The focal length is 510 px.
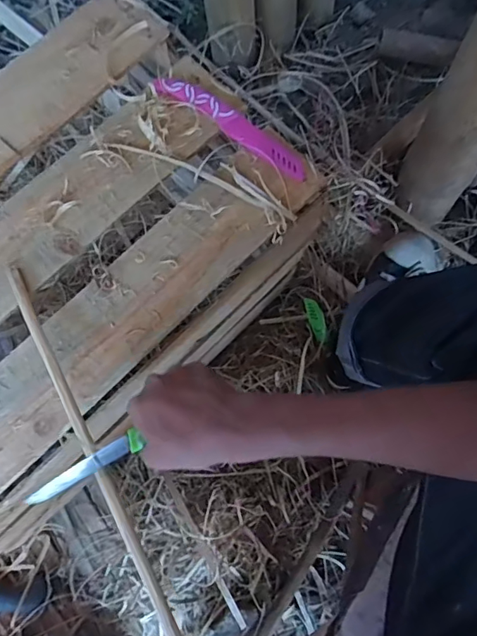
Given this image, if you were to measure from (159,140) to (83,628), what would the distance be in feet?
2.311

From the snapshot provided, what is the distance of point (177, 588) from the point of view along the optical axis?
0.728 meters

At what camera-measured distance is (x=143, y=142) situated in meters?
0.548

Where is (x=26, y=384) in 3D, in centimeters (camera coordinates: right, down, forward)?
(-20.4, 6.5, 47.7)

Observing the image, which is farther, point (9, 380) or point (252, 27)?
point (252, 27)

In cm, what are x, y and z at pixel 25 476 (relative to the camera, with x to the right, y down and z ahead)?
(-20.7, 15.5, 47.4)

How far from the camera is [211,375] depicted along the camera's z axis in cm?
43.2

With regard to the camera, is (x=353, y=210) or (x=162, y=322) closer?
(x=162, y=322)

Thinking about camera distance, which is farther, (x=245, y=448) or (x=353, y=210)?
(x=353, y=210)

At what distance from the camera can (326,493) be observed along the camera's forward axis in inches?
32.19

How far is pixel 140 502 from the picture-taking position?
788 mm

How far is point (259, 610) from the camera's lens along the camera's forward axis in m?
0.736

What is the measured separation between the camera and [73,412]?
0.436 metres

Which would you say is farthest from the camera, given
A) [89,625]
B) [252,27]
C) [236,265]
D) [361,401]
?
[252,27]

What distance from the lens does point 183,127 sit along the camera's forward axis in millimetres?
555

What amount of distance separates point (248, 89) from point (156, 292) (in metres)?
0.611

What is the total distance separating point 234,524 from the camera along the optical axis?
712 millimetres

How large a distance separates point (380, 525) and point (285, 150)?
0.444 metres

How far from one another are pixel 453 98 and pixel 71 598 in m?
0.850

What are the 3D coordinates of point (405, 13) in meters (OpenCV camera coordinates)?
(0.325, -0.591, 1.050)

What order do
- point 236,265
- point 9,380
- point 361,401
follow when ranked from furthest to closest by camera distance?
point 236,265
point 9,380
point 361,401

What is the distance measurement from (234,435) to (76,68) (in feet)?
1.432

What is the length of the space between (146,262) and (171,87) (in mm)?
197
